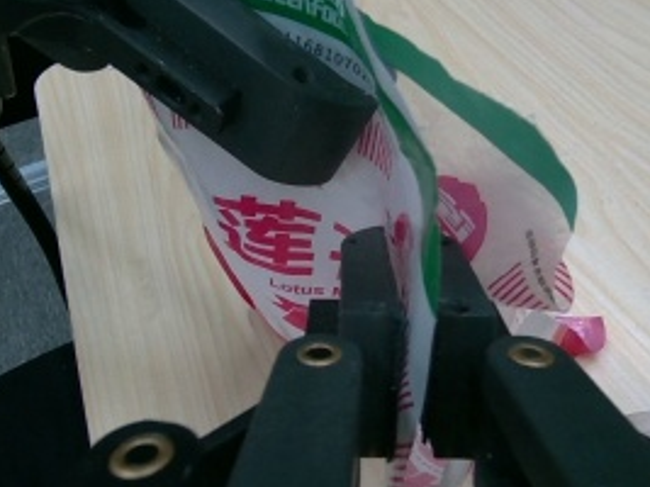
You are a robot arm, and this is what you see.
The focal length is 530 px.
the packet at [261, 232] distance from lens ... 136 mm
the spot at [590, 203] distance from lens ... 258 mm
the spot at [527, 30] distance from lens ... 348 mm
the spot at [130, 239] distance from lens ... 281 mm
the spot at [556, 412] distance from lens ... 59 mm
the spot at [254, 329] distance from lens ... 240 mm
